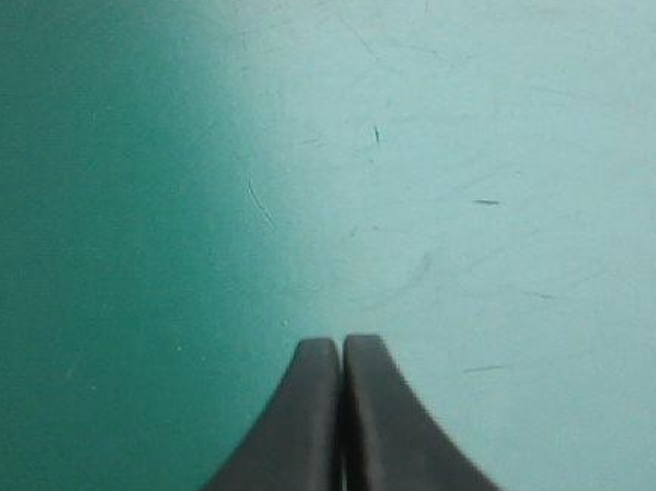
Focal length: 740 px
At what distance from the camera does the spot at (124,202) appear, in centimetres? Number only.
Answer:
28.4
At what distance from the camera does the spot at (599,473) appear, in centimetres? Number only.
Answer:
23.9
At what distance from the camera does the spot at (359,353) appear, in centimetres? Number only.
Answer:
10.9
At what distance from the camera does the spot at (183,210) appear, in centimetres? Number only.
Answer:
28.2
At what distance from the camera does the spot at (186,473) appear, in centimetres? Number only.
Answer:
24.4
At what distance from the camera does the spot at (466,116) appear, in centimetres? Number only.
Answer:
29.2
